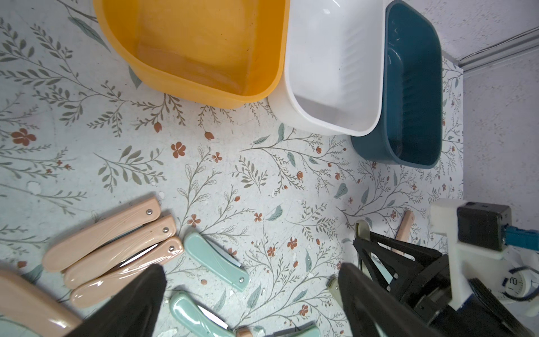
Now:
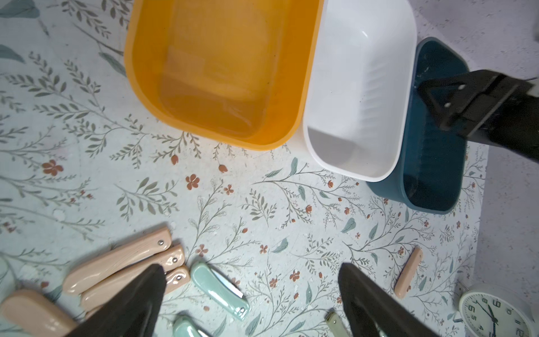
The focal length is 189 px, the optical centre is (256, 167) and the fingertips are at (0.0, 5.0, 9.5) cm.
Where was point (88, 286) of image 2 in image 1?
[71, 261]
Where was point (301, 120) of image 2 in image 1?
[282, 73]
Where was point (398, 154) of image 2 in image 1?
[380, 108]
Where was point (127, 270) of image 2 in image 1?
[114, 243]
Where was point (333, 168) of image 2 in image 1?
[320, 121]
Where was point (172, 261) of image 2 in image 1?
[163, 231]
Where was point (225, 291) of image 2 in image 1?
[223, 262]
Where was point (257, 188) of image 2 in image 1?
[246, 155]
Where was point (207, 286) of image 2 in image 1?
[203, 257]
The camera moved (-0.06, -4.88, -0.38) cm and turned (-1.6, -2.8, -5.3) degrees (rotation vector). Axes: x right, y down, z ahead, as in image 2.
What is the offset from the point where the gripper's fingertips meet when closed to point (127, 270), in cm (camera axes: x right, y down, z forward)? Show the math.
Match in image 1: (114, 243)
Lens distortion: small
Corrected for the turn = (114, 243) rotated by (1.6, 2.8, 5.3) degrees = (123, 222)
Disparity in y = 222 − 270 = -48 px
Pixels from centre = 222 − 167 = 55 px
Depth = (focal length × move down − pixels from centre × move ahead) / disparity = (189 × (-4.88) − 55 × (-0.38)) / (-48) = (-922.32 − (-20.9)) / (-48) = -901.42 / (-48) = 18.8 cm
Right of the camera ≈ -12.9 cm
Down from the camera ≈ 9.6 cm
From the fingertips = (right, down, depth) − fingertips = (-12.9, 9.6, 18.8) − (0.0, 5.0, 9.5) = (-12.9, 4.6, 9.3) cm
Between the fingers? no
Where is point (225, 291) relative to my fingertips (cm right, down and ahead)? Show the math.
Match in image 1: (223, 262)
Lens distortion: small
Corrected for the turn = (223, 262) rotated by (1.6, 2.8, 5.3) degrees = (225, 252)
Disparity in y = 252 − 291 = -39 px
Pixels from centre = 252 − 167 = 85 px
Depth = (focal length × move down − pixels from centre × move ahead) / disparity = (189 × (-4.88) − 85 × (-0.38)) / (-39) = (-922.32 − (-32.3)) / (-39) = -890.02 / (-39) = 22.8 cm
Right of the camera ≈ -3.7 cm
Down from the camera ≈ 14.1 cm
From the fingertips = (right, down, depth) − fingertips = (-3.7, 14.1, 22.8) − (0.0, 5.0, 9.5) = (-3.7, 9.1, 13.3) cm
Between the fingers? no
